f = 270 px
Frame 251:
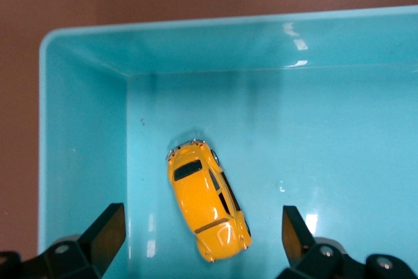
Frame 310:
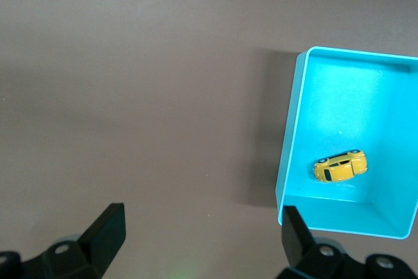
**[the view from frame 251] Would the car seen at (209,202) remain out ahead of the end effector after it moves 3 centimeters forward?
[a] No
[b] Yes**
b

